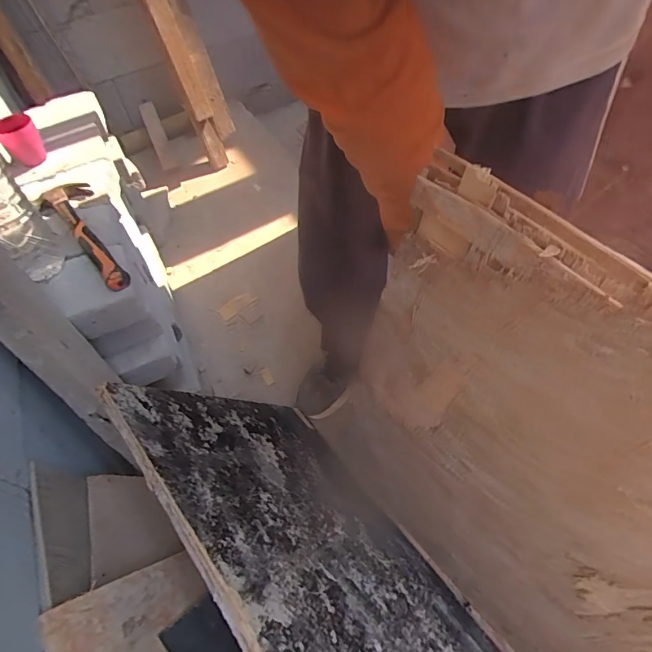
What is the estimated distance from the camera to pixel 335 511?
2.307 feet

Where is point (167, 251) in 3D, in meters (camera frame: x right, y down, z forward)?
(-0.478, -0.225, 1.340)

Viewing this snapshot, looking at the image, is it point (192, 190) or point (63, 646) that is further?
point (192, 190)

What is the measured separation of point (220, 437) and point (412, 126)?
1.512 ft

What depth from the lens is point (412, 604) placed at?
26.05 inches

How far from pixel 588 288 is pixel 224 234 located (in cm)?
132.8

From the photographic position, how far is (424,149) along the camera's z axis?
0.441 meters

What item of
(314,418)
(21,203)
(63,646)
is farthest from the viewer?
(314,418)

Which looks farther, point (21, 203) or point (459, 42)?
point (21, 203)

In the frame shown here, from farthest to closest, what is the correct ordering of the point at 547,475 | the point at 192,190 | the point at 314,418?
the point at 192,190
the point at 314,418
the point at 547,475

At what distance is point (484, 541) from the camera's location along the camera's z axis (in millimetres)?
650

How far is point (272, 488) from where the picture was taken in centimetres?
61.9

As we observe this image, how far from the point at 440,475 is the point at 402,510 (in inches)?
8.65

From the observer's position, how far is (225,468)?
566 millimetres

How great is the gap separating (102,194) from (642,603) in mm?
1065

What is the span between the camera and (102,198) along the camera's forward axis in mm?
910

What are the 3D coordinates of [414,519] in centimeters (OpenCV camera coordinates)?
(16.0, 34.7, 80.1)

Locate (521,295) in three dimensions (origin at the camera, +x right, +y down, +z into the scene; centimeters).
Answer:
(15.6, -2.5, 35.6)

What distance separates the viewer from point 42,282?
762 mm

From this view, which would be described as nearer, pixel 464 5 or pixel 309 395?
pixel 464 5

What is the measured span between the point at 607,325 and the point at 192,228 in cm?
134.5

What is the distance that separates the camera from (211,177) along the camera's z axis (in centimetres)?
158.9

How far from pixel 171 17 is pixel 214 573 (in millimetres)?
1426
